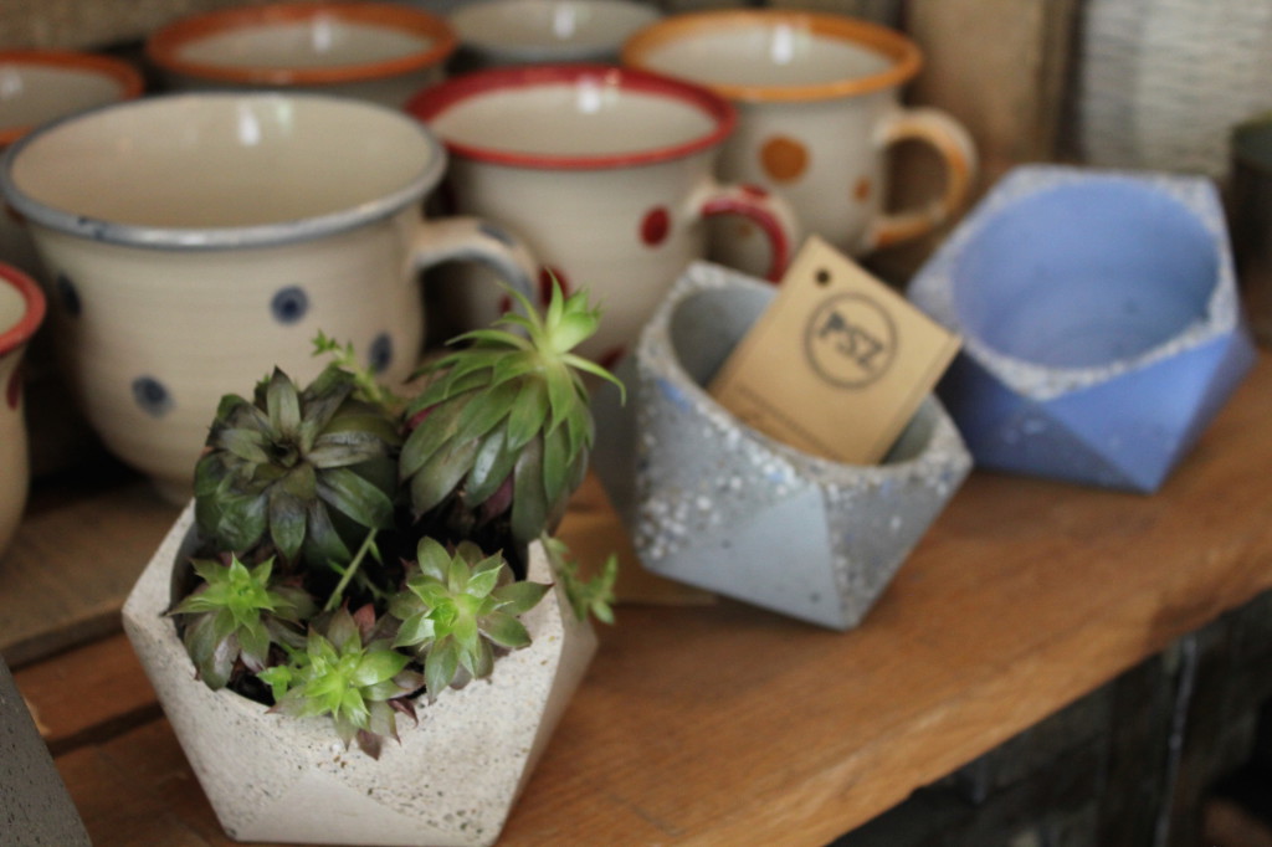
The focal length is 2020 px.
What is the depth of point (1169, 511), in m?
0.563
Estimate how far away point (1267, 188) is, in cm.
61.7
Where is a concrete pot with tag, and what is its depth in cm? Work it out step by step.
Position in the image: (755, 476)
Opposite edges: (621, 374), (893, 573)
Apparent span = √((893 − 621)² + (573 − 374)²) = 337 px
Physical span ≈ 8.3 cm
Distance from the camera = focal length × physical span / apparent span = 2020 × 8.3 / 337 = 49.8 cm
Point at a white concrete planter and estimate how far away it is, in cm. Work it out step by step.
Position in the image: (349, 783)
Opposite edges: (173, 725), (543, 744)
Apparent span = √((543 − 173)² + (744 − 725)²) = 370 px
Physical span ≈ 7.9 cm
Distance from the camera = focal length × physical span / apparent span = 2020 × 7.9 / 370 = 43.1 cm
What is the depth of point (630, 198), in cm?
55.4
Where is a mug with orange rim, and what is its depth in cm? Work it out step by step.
Position in the image: (811, 118)
Opposite edges: (665, 19), (954, 212)
Apparent span = √((954 − 665)² + (212 − 19)²) = 348 px
Physical span ≈ 11.0 cm
Distance from the camera = focal length × physical span / apparent span = 2020 × 11.0 / 348 = 63.9 cm
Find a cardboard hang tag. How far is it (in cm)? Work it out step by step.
Position in the image: (834, 362)
Opposite edges: (717, 398), (948, 330)
Apparent span = √((948 − 717)² + (398 − 330)²) = 241 px
Physical span ≈ 6.3 cm
Distance from the camera = focal length × physical span / apparent span = 2020 × 6.3 / 241 = 52.8 cm
